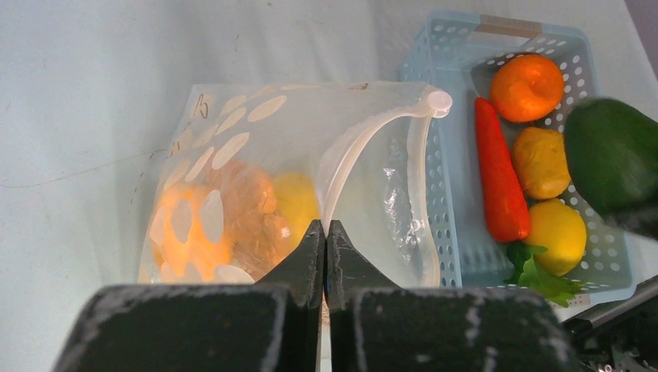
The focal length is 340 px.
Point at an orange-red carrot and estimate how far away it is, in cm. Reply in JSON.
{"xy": [506, 205], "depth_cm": 36.5}
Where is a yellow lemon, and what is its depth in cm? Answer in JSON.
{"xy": [558, 232], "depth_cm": 35.6}
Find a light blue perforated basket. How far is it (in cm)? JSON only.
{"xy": [467, 43], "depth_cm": 37.0}
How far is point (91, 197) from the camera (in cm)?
29.7
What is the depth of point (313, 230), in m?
0.127
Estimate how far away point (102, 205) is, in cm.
29.8
